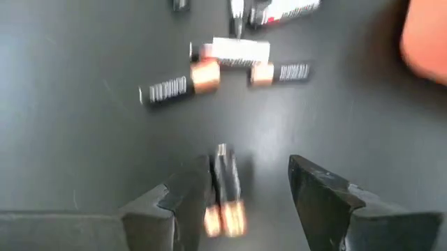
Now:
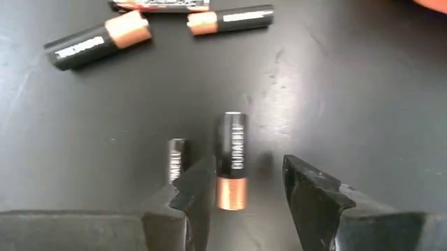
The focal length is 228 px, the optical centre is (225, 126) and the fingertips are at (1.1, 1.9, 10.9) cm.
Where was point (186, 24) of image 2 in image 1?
[249, 75]
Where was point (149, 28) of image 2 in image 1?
[219, 79]
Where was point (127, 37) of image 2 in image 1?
[205, 85]
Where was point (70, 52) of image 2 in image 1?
[161, 94]
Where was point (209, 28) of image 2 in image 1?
[267, 78]
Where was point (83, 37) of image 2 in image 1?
[172, 83]
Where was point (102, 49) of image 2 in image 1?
[182, 94]
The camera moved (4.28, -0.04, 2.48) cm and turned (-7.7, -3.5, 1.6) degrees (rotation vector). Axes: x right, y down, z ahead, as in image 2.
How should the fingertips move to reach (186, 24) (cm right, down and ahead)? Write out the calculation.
Match in image 1: (249, 75)
Lens distortion: small
Without the rotation = (249, 75) rotated by (7.7, 3.5, -1.6) degrees = (263, 40)
Parallax in x = 263 - 186 = 77 px
Pixels from centre = 263 - 225 = 38 px
Depth = (focal length * move right - pixels from centre * move ahead) / parallax = (228 * 4.28 - 38 * 2.48) / 77 = (975.84 - 94.24) / 77 = 881.6 / 77 = 11.4 cm
Right of the camera = (x - centre x) * depth / focal length = (186 - 225) * 11.4 / 228 = -2.0 cm
Down from the camera = (y - centre y) * depth / focal length = (24 - 126) * 11.4 / 228 = -5.1 cm
Offset = (right, down, depth) - fingertips = (-2.0, -5.1, 11.4) - (1.1, 1.9, 10.9) = (-3.1, -7.0, 0.5) cm
Between the fingers? no
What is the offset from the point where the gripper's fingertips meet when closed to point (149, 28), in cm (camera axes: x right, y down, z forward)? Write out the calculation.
Match in image 1: (219, 79)
Lens distortion: small
Without the rotation = (219, 79) rotated by (7.7, 3.5, -1.6) degrees = (231, 46)
Parallax in x = 231 - 149 = 82 px
Pixels from centre = 231 - 225 = 6 px
Depth = (focal length * move right - pixels from centre * move ahead) / parallax = (228 * 4.28 - 6 * 2.48) / 82 = (975.84 - 14.88) / 82 = 960.96 / 82 = 11.7 cm
Right of the camera = (x - centre x) * depth / focal length = (149 - 225) * 11.7 / 228 = -3.9 cm
Down from the camera = (y - centre y) * depth / focal length = (28 - 126) * 11.7 / 228 = -5.0 cm
Offset = (right, down, depth) - fingertips = (-3.9, -5.0, 11.7) - (1.1, 1.9, 10.9) = (-5.0, -6.9, 0.8) cm
Between the fingers? no
